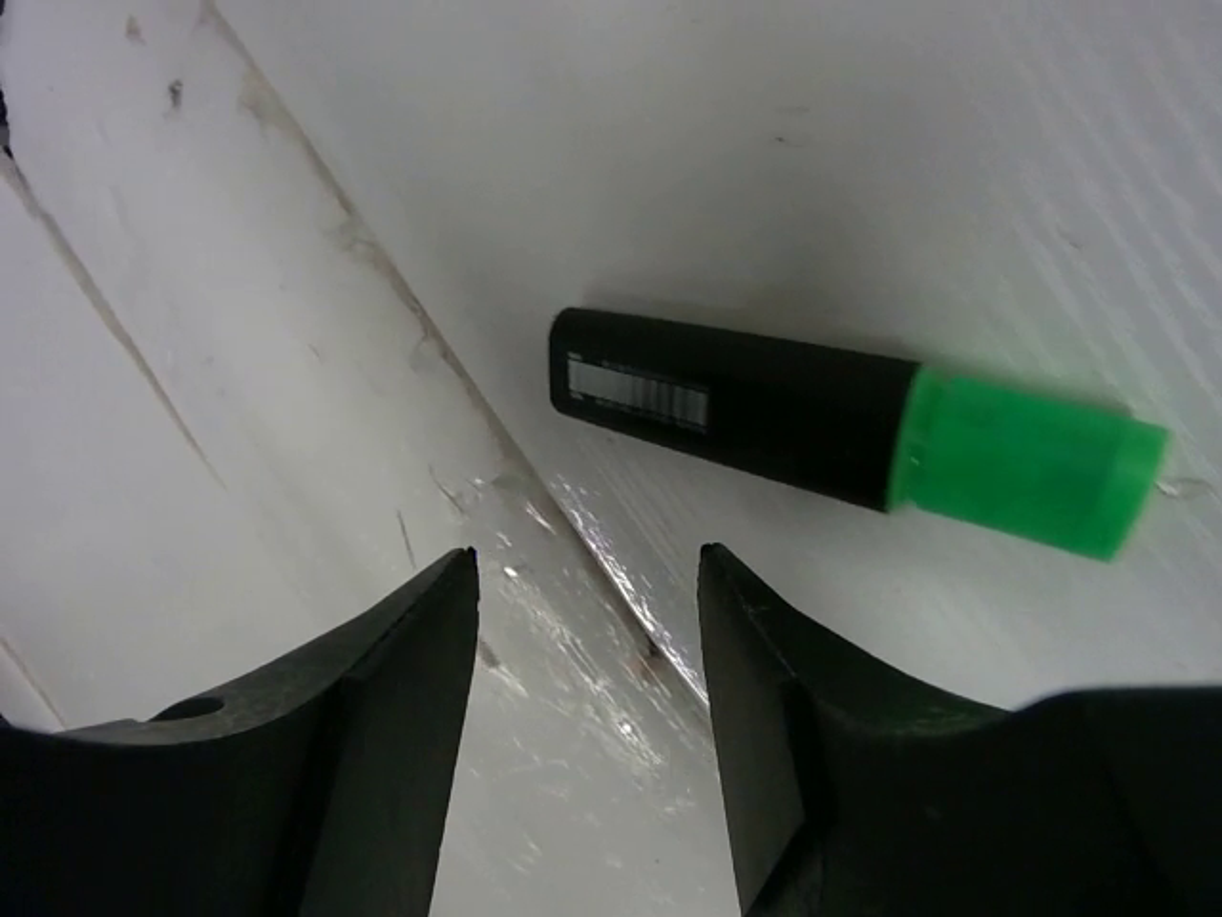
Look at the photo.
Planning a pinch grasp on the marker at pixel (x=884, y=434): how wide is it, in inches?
1.0 inches
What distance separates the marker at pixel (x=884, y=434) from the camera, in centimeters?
12.3 centimeters
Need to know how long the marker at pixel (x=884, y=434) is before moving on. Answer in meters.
0.107 meters
